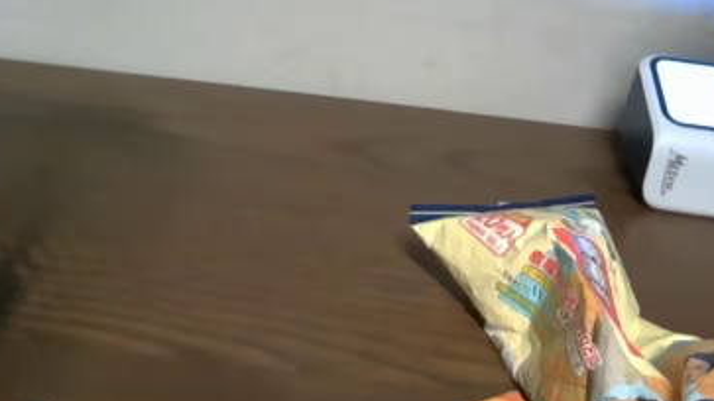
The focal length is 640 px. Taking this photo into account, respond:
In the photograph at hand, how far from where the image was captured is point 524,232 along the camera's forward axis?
34.4 centimetres

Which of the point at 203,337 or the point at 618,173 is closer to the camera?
the point at 203,337

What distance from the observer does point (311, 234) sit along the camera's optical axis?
0.41 m

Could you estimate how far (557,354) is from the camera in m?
0.29

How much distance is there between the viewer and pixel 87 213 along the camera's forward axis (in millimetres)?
408

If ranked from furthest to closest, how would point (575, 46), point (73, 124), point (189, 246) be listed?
point (575, 46) > point (73, 124) > point (189, 246)

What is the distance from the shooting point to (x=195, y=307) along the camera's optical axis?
34.4 cm

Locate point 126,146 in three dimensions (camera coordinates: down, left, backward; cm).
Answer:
(-4.1, 17.5, -48.7)

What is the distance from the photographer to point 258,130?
0.53 metres

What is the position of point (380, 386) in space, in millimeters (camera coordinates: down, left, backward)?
(92, -12, -313)

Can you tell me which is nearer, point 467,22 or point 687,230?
point 687,230

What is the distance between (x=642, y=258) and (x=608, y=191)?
0.287ft

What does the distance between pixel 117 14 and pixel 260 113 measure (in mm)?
168

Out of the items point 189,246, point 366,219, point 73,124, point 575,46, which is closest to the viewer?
point 189,246

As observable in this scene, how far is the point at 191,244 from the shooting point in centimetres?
39.2

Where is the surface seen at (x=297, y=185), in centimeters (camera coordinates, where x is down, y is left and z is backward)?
(-1.1, 4.3, -46.6)

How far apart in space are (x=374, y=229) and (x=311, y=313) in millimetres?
96

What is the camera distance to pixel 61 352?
0.31m

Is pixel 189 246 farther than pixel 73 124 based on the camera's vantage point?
No

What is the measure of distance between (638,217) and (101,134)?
41.5 cm

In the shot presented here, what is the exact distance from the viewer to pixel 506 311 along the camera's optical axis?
1.096 feet

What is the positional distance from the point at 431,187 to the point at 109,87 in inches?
12.15

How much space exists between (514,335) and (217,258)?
0.18m
